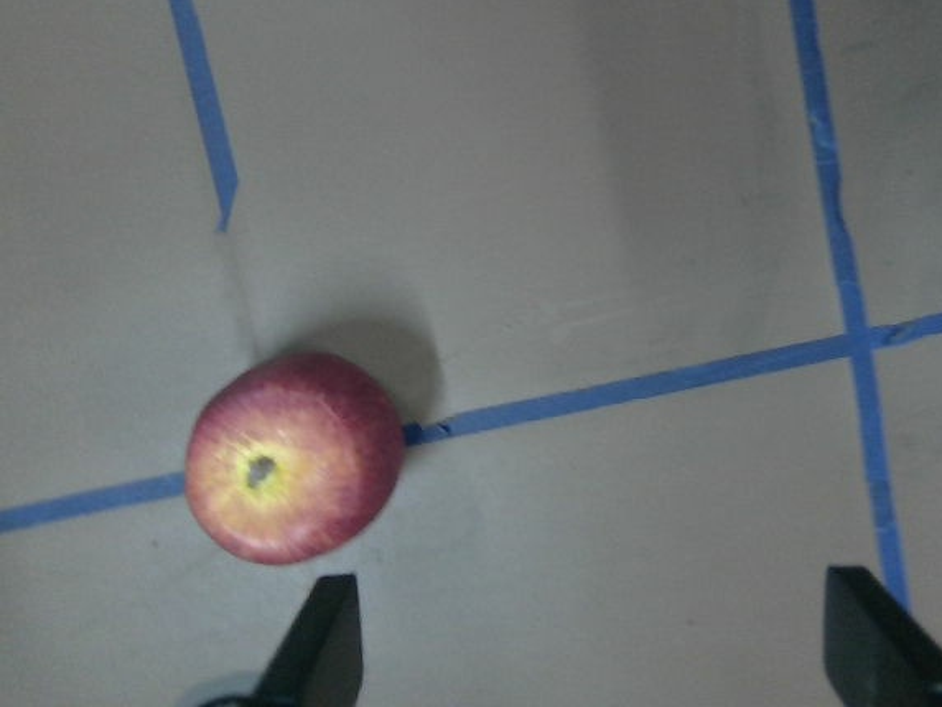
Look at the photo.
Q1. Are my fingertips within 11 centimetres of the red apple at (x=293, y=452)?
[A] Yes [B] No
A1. B

